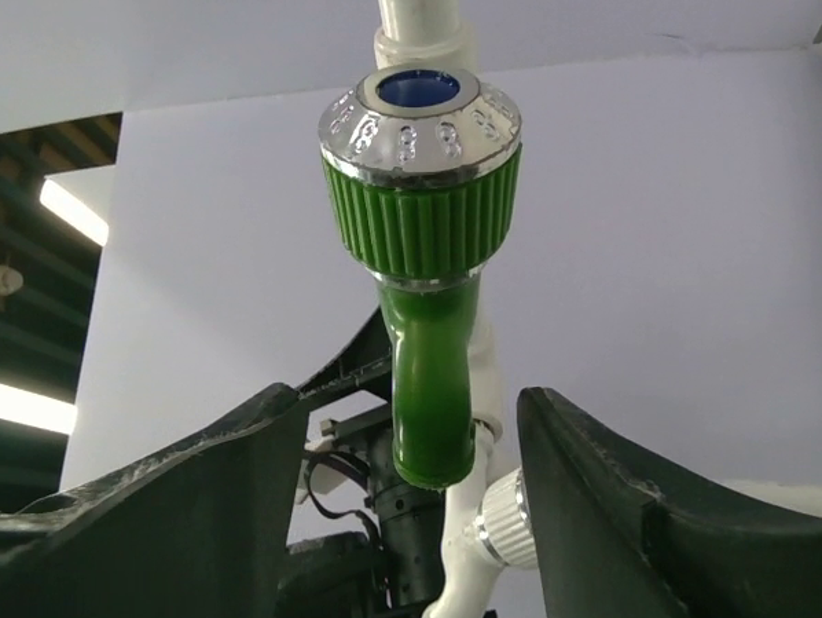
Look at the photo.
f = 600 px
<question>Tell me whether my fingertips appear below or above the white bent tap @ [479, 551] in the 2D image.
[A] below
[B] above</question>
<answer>B</answer>
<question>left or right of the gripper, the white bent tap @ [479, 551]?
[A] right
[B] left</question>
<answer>A</answer>
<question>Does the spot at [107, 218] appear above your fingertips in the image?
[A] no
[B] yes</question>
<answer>B</answer>
